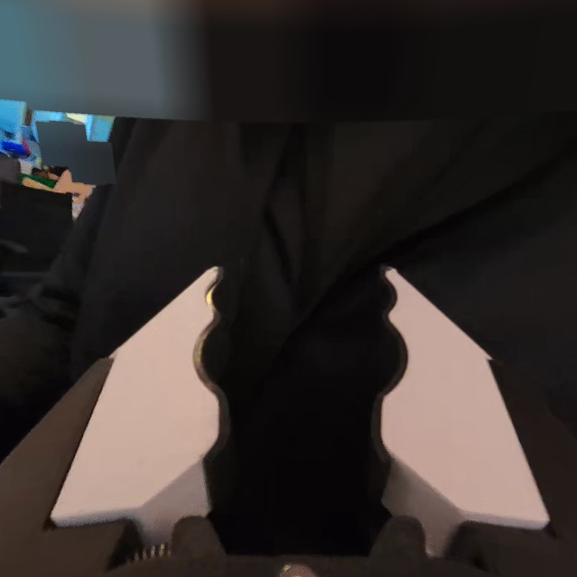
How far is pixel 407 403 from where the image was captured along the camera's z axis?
78 mm

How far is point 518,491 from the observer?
6.1cm

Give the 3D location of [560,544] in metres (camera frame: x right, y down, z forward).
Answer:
(0.039, 0.037, 0.054)

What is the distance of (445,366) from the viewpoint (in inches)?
3.44

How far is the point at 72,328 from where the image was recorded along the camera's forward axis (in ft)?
0.971

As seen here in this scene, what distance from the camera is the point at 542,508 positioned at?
0.191 ft

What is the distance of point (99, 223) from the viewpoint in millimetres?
295

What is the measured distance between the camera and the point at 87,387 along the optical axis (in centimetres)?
8.4

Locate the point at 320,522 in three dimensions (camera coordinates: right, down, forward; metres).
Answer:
(0.014, 0.101, 0.164)

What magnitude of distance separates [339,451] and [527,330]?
84mm

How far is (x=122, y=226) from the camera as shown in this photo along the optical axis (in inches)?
9.24

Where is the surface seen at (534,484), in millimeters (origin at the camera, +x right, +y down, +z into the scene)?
(40, 32, 62)

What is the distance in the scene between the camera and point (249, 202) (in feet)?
0.635
